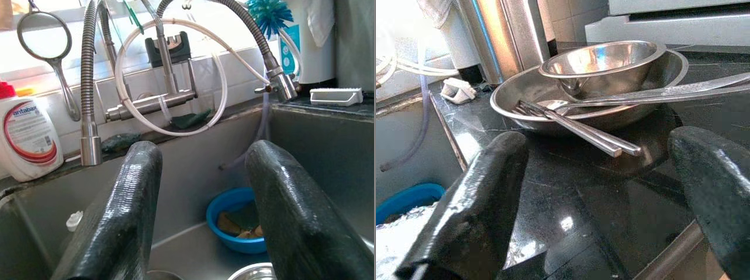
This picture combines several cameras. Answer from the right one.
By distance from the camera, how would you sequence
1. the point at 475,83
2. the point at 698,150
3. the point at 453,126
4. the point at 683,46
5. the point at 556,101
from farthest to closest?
1. the point at 475,83
2. the point at 683,46
3. the point at 453,126
4. the point at 556,101
5. the point at 698,150

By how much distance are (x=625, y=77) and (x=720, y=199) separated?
0.134m

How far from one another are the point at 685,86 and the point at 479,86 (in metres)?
0.331

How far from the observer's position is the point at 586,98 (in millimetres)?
209

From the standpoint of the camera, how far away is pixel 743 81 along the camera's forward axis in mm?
113

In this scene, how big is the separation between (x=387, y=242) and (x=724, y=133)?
0.206m

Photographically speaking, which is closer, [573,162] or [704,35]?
[573,162]

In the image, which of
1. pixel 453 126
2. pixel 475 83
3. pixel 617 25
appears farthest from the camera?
pixel 617 25

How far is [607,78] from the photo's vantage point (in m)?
0.184

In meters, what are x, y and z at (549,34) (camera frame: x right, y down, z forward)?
(-0.026, -0.199, 0.457)

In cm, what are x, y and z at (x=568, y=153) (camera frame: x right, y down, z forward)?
(0.4, 1.4, 18.4)

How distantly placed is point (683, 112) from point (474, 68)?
0.358m

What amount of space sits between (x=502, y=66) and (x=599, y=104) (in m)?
0.218

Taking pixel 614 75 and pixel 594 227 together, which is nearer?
pixel 594 227

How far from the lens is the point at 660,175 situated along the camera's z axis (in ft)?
0.473

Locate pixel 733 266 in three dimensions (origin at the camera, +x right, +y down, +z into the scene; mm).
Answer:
(47, 36, 64)

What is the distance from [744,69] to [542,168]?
0.224 meters

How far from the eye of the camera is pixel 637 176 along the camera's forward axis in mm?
148

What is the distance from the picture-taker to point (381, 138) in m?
0.436

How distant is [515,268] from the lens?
11.1 centimetres

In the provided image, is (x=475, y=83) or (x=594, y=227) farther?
(x=475, y=83)

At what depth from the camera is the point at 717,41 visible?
1.165 ft

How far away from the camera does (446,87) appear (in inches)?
14.94
